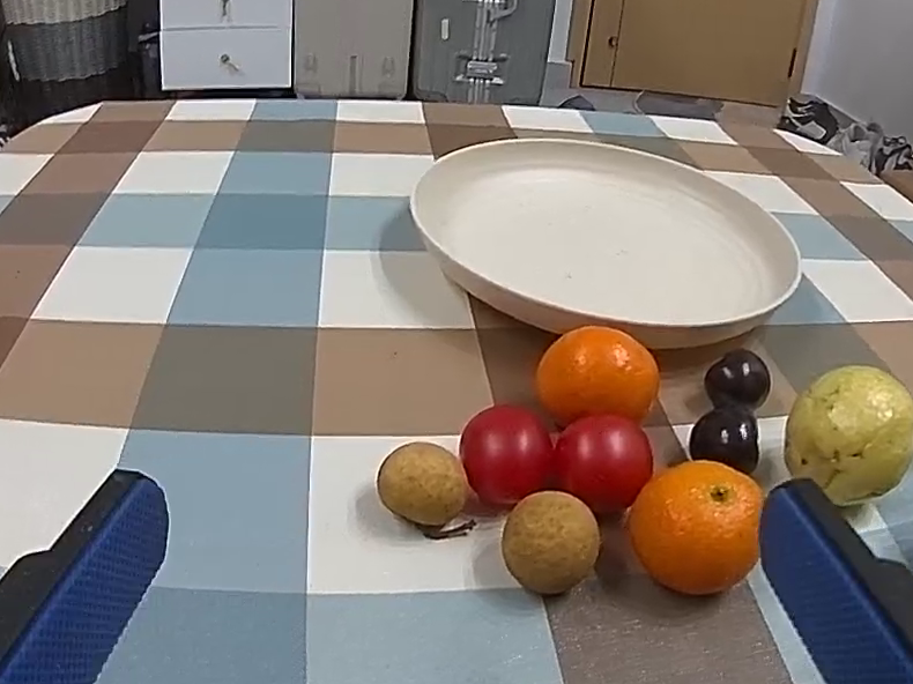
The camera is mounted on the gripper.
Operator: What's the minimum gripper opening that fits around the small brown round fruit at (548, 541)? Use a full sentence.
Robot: The breadth of the small brown round fruit at (548, 541) is about 2.7 cm.
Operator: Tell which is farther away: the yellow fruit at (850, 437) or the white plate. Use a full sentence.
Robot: Looking at the yellow fruit at (850, 437) and the white plate, the one further back is the white plate.
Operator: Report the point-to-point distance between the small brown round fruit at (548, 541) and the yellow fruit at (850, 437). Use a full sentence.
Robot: Measured point to point, the small brown round fruit at (548, 541) and the yellow fruit at (850, 437) are 10.4 cm apart.
